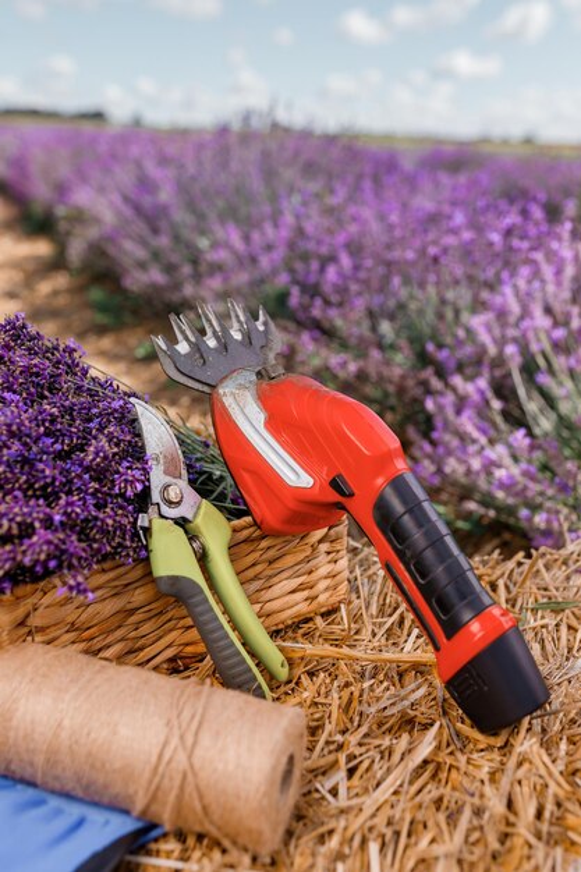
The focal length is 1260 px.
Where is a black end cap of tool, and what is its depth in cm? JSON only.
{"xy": [499, 684], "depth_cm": 73.5}
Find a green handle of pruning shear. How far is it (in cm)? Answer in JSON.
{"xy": [201, 606], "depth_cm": 77.7}
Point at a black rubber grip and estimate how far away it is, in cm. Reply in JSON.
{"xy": [429, 553], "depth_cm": 73.8}
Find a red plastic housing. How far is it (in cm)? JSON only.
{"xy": [318, 506], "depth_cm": 80.1}
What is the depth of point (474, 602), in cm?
73.5
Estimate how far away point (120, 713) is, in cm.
71.9
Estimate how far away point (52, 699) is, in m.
0.731
